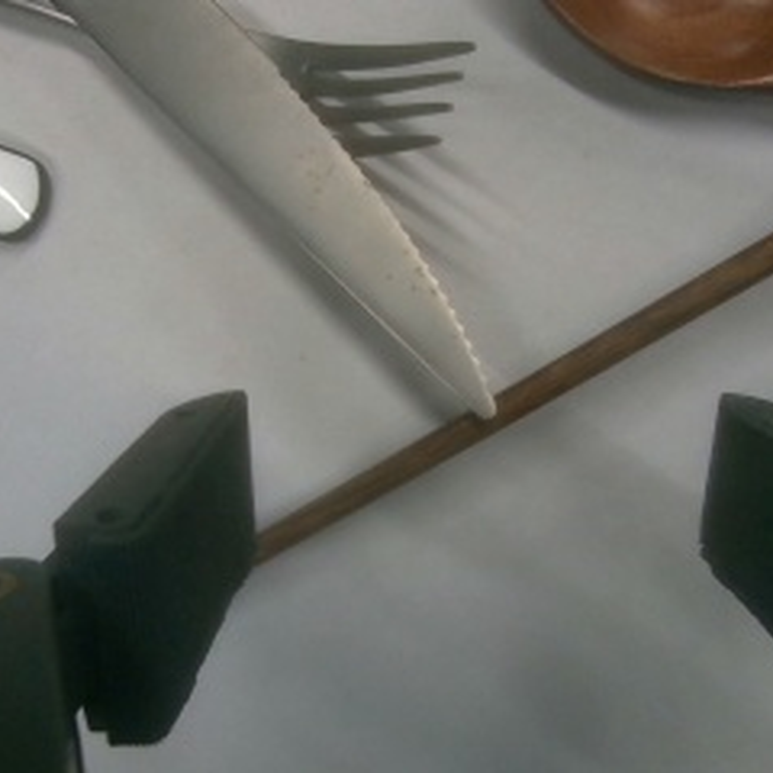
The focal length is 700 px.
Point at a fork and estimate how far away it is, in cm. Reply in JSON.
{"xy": [314, 62], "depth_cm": 13.6}
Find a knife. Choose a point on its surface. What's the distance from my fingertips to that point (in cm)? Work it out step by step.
Where the fingertips would meet: at (469, 428), depth ≈ 11.2 cm
Knife: at (181, 46), depth ≈ 12.6 cm
Forward = object depth − fingertip depth = 12.6 − 11.2 = 1.4 cm
Right of the fingertips ≈ -5.1 cm
Down from the fingertips ≈ -6.8 cm
Total distance = √(forward² + right² + down²) = √(1.4² + (-5.1)² + (-6.8)²) = 8.6 cm
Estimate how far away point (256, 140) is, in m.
0.122
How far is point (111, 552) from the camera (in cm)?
6.4
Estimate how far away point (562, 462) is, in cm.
12.8
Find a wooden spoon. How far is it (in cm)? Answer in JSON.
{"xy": [735, 43], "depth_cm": 12.1}
